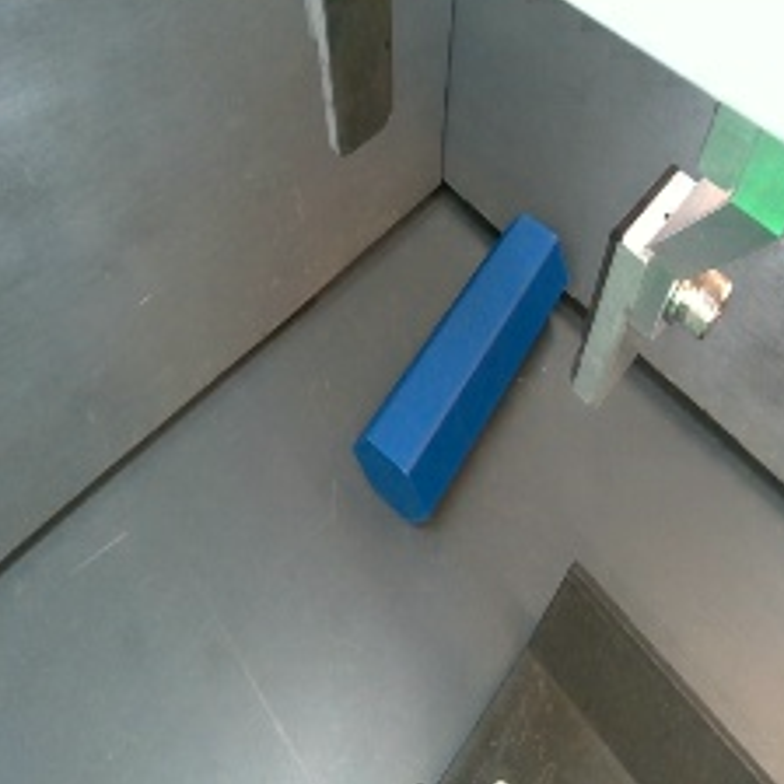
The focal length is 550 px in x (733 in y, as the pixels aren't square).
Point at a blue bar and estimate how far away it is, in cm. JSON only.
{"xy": [463, 369], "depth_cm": 28.7}
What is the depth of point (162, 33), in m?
0.306
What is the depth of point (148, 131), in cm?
30.4
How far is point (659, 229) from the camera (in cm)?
10.5
